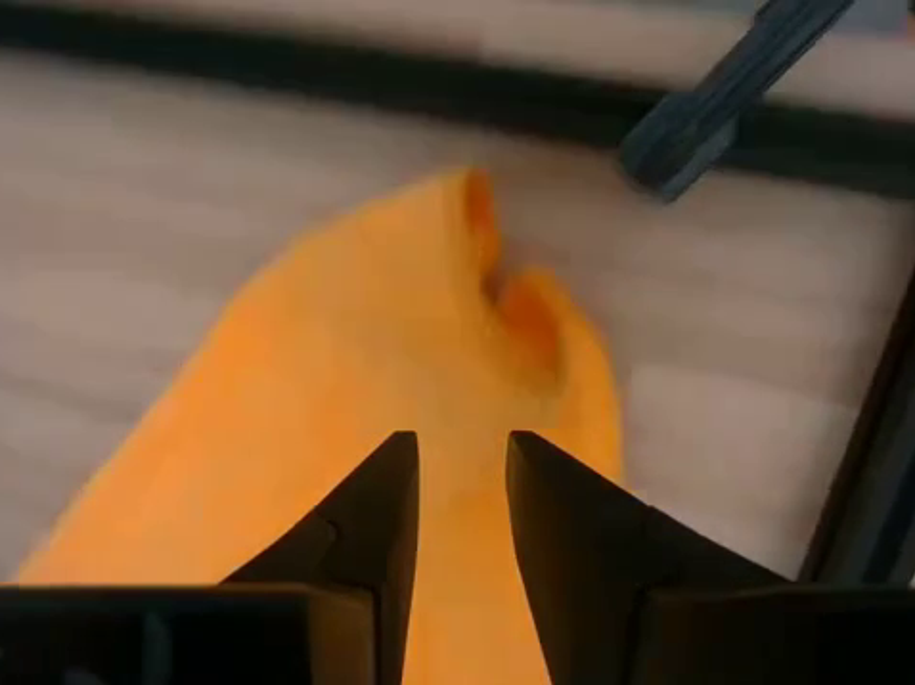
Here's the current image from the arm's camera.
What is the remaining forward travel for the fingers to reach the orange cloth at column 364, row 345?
About 111 mm
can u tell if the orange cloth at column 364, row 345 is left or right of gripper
Left
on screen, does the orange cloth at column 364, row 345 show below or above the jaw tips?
Above
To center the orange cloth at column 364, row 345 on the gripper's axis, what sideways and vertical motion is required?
Left by 29 mm, then down by 21 mm
